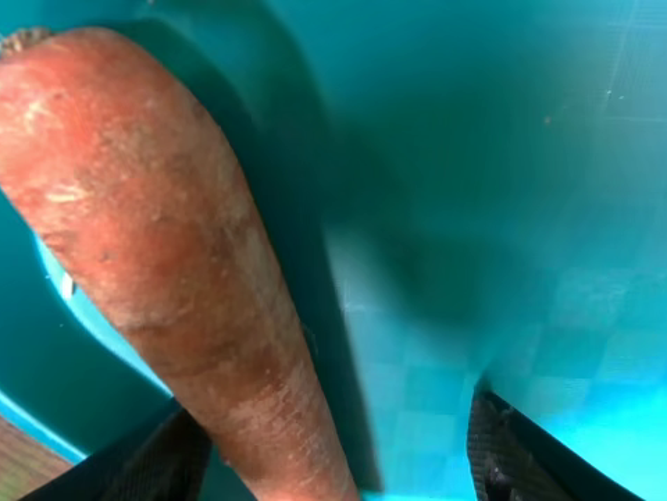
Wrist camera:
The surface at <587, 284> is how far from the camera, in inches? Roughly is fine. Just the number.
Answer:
3
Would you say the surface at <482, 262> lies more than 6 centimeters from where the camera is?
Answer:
Yes.
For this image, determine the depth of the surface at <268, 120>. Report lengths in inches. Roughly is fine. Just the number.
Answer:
3
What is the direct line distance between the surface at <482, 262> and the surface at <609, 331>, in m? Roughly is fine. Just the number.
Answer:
0.03
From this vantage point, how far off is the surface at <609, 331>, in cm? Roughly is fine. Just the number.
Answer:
9
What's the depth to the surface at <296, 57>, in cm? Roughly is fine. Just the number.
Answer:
7
